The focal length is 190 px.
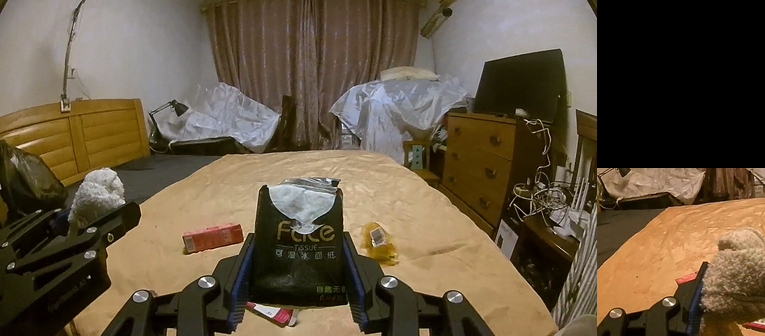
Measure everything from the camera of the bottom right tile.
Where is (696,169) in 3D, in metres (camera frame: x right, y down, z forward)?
(0.168, -1.109, 2.350)

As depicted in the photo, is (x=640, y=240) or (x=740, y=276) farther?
(x=640, y=240)

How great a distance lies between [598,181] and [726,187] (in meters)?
1.714

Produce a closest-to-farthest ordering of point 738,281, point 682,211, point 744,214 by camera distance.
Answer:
1. point 738,281
2. point 744,214
3. point 682,211

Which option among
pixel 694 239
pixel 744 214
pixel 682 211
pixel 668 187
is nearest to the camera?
pixel 694 239

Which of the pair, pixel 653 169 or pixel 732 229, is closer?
pixel 732 229

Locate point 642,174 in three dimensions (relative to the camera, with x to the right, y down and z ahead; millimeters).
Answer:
(-526, -893, 2086)

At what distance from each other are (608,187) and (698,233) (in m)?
1.494

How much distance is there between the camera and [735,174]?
231.5cm

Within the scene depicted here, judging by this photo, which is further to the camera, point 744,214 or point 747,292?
point 744,214

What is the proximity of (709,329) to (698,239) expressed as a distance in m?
0.711

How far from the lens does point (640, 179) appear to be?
1998 millimetres

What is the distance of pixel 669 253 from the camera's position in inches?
28.18

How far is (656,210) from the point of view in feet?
4.935

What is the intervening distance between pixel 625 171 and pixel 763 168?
160.8 cm

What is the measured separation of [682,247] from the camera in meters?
0.747

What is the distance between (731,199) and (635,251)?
1967 millimetres

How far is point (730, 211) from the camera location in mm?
1132

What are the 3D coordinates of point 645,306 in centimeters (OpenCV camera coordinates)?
(-9.7, 13.6, 44.8)

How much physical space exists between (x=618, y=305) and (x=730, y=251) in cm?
44.5

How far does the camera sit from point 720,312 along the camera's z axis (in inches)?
3.38

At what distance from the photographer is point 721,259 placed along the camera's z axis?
97 mm

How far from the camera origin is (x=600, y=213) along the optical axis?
66.59 inches
